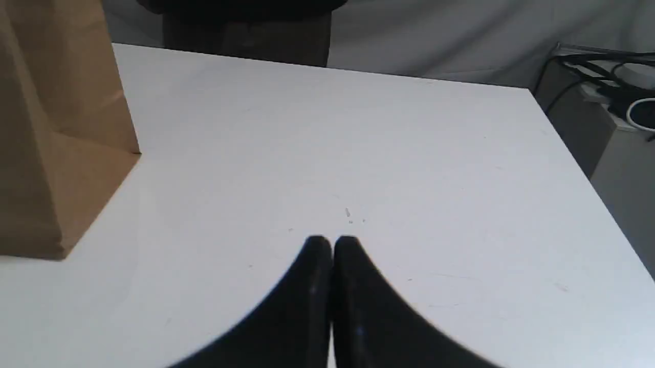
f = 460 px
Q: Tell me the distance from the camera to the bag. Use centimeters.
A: About 30.0 cm
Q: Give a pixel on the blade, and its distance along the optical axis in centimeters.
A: Not in the image
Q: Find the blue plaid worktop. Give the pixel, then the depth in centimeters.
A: Not visible
